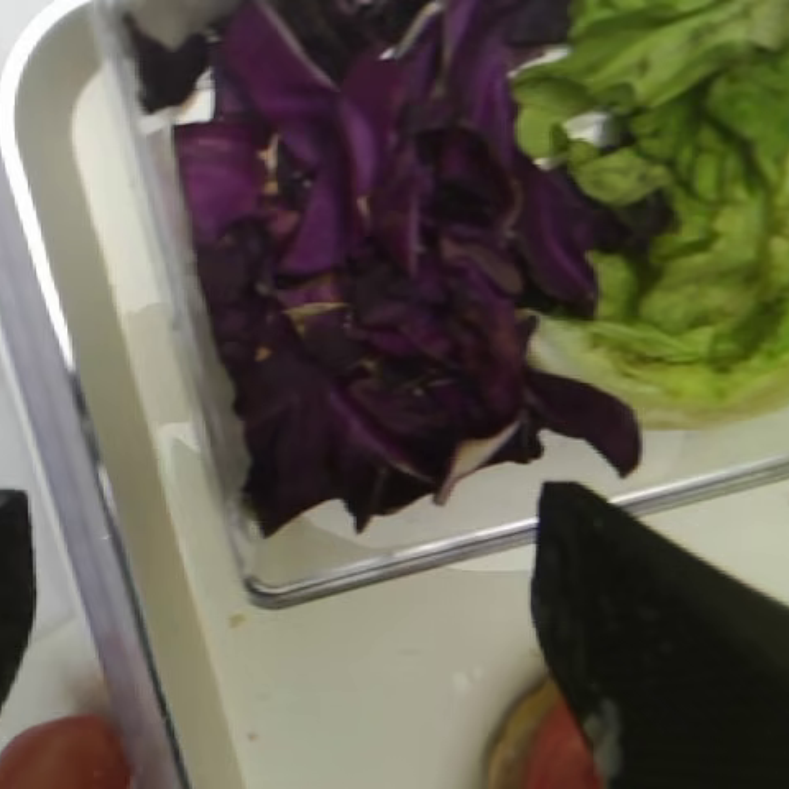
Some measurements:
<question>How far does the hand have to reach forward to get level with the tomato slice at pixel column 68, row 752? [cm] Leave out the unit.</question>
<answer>5</answer>
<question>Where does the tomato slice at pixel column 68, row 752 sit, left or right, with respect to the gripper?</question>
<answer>left</answer>
